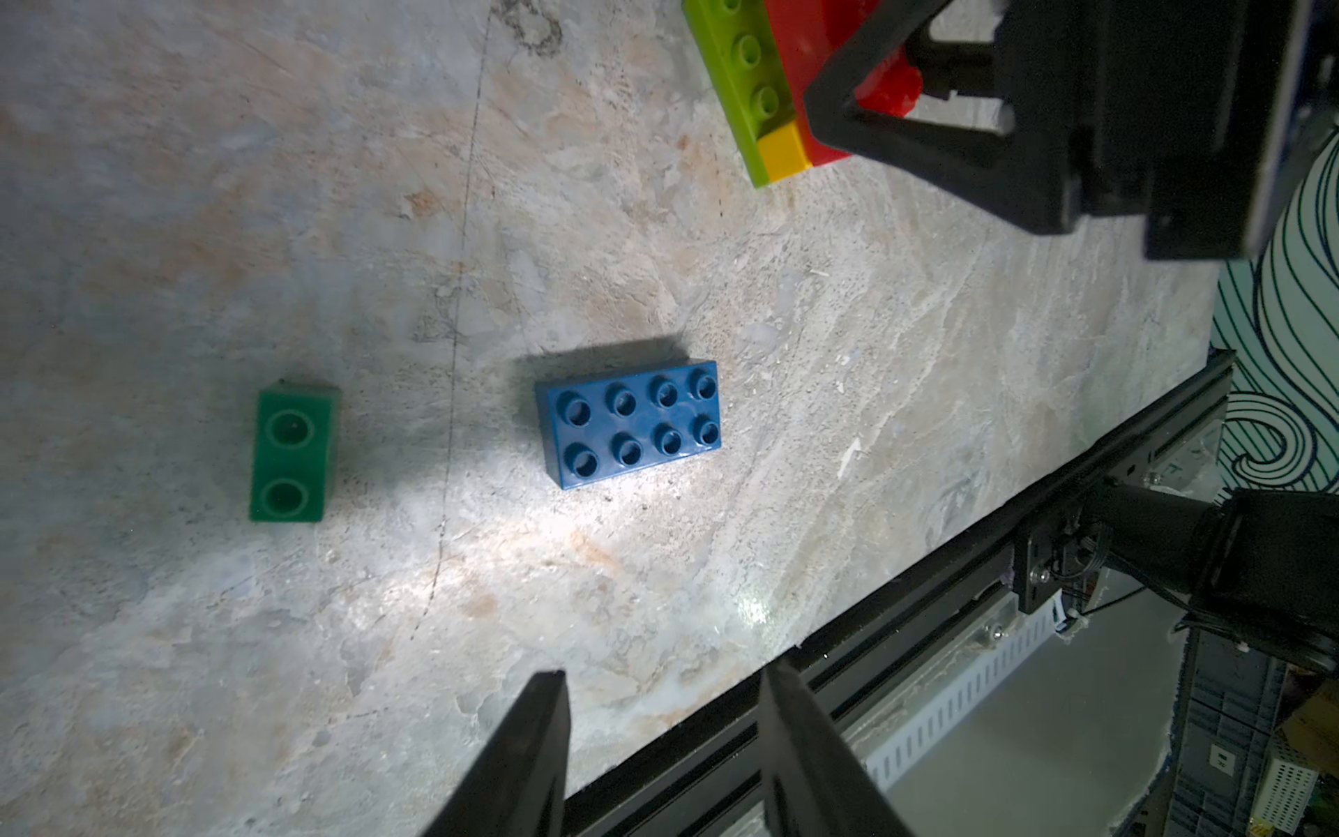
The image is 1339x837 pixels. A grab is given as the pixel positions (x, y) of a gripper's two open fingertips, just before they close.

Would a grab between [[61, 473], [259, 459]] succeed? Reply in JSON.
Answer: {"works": false, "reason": "finger_hits_object"}

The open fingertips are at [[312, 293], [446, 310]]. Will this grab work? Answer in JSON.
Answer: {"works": false, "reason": "misses"}

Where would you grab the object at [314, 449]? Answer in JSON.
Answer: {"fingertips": [[211, 440], [384, 452]]}

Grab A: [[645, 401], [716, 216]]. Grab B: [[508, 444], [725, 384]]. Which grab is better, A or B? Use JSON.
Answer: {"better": "B", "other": "finger_hits_object"}

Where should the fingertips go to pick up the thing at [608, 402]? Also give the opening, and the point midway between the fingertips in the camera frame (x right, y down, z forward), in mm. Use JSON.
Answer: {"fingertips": [[619, 335], [634, 490]], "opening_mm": 54, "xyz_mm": [-12, -4, 172]}

